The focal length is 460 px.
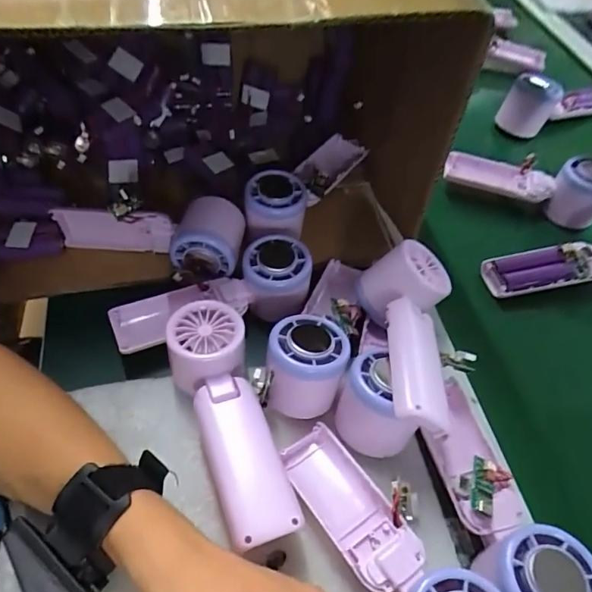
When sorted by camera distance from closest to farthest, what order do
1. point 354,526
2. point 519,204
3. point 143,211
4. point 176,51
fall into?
point 354,526 < point 143,211 < point 176,51 < point 519,204

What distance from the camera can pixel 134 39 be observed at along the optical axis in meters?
0.464

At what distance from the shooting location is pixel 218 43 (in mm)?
506

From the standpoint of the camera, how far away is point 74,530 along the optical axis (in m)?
0.239

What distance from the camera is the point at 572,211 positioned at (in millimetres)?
502

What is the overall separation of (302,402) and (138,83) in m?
0.369

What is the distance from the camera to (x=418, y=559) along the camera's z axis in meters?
0.263

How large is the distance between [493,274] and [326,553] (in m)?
0.300

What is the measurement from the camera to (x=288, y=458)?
312mm

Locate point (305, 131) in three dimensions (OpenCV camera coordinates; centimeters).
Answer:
(1.1, -19.3, 56.4)

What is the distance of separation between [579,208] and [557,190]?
0.028 metres

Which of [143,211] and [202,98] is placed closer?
[143,211]

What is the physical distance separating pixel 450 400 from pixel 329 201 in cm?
24.6

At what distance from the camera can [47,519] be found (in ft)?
0.860

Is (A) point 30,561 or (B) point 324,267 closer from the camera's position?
(A) point 30,561

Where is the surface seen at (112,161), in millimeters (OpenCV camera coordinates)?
(-177, -129, 446)

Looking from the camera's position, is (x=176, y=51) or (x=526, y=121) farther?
(x=526, y=121)

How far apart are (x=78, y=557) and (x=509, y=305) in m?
0.410

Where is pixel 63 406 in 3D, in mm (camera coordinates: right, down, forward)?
(-150, 72, 288)

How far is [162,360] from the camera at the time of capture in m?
0.360

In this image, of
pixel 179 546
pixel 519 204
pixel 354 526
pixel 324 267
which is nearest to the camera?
pixel 179 546

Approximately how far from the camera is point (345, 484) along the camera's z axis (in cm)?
30.8
